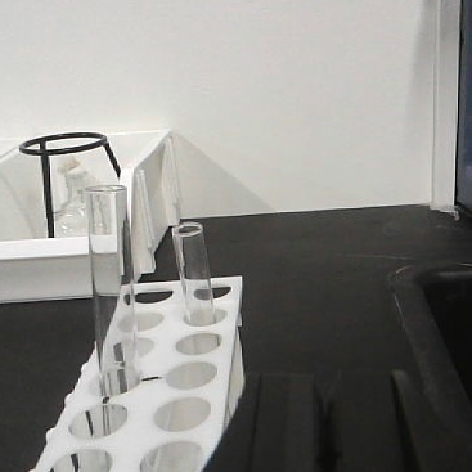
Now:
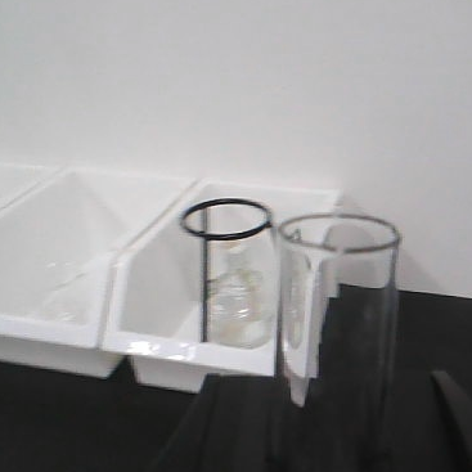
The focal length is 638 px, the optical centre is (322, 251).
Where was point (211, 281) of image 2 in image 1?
[53, 200]
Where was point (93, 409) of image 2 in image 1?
out of view
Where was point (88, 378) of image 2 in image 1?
out of view
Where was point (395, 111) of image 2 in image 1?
[201, 51]
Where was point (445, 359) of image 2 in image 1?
[276, 247]
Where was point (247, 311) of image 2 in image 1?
[90, 228]
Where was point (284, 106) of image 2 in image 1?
[103, 57]
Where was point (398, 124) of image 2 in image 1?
[206, 62]
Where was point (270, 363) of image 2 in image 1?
[117, 245]
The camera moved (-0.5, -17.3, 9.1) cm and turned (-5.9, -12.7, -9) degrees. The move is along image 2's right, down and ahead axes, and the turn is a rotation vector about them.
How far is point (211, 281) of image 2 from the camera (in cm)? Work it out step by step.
Match in image 1: (53, 200)
Lens distortion: small
With the camera's turn undone = (53, 200) rotated by (5.9, 12.7, 9) degrees = (220, 109)
Shift in y = 109 - 281 = -172 px
Pixels from centre = 109 - 251 = -142 px
Depth = (focal length * move down - pixels from centre * move ahead) / shift = (638 * (-17.3) - (-142) * 9.1) / (-172) = (-11037.4 - (-1292.2)) / (-172) = -9745.2 / (-172) = 56.7 cm
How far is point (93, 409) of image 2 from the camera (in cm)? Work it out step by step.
Match in image 1: out of view, so can't triangulate
Depth by eye ~ 53.6 cm
